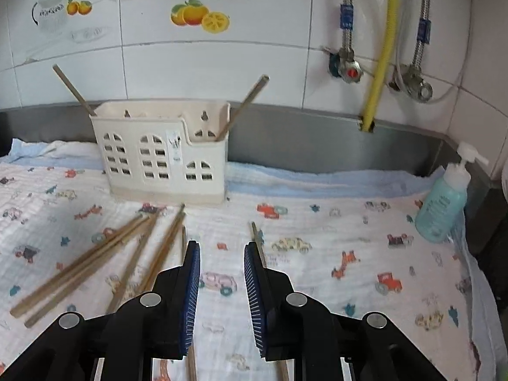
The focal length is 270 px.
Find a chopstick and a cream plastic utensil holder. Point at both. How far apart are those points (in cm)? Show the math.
Chopstick: at (41, 292), depth ~ 25.9 cm
Cream plastic utensil holder: at (160, 151), depth ~ 34.8 cm
Difference in the image plane ~ 22.7 cm
Depth difference = 34.8 - 25.9 = 8.9 cm
Straight-line distance = sqrt(difference in the image plane**2 + depth difference**2) = sqrt(22.7**2 + 8.9**2) = 24.4 cm
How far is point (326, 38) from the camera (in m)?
0.365
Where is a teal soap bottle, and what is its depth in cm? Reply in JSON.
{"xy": [445, 202], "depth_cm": 28.7}
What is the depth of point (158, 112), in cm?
38.2
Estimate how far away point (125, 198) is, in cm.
41.2
